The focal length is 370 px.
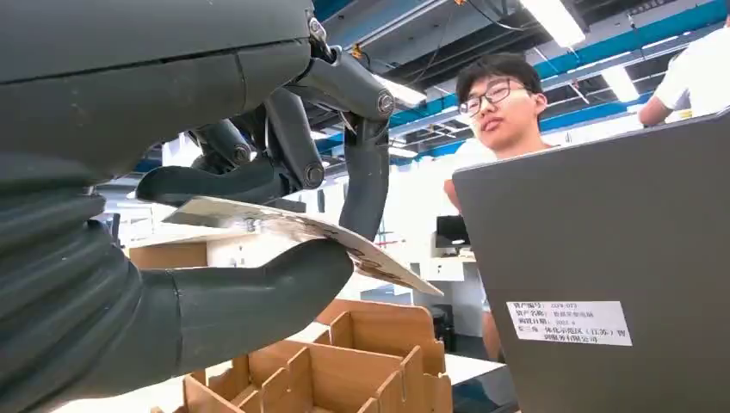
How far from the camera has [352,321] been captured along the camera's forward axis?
334mm

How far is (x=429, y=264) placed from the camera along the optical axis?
2.736 m
